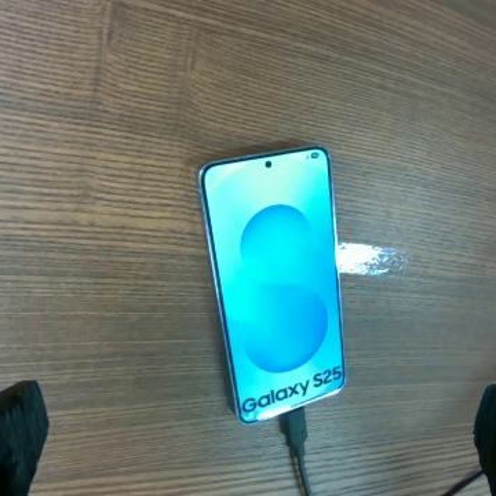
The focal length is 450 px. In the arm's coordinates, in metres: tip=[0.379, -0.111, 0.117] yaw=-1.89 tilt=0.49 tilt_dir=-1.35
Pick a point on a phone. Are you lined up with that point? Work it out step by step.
Phone: pixel (265, 192)
Going straight down, the gripper lands at: (149, 265)
Gap right in the image: about 0.056 m
Gap up in the image: about 0.034 m
Image right, in the arm's axes = (cos(yaw), sin(yaw)) = (cos(-1.89), sin(-1.89)) = (-0.314, -0.949)
Image up, in the arm's axes = (-sin(yaw), cos(yaw)) = (0.949, -0.314)
Move = gap right * image right + gap up * image up = 0.056 * (-0.314, -0.949) + 0.034 * (0.949, -0.314) = (0.015, -0.064) m
Goal = tip + move = (0.379, -0.111) + (0.015, -0.064) = (0.394, -0.175) m
Distance to move = sqrt(0.015^2 + (-0.064)^2) = 0.066 m
Lined up (within 0.02 m)? 0.066 >= 0.02, so no
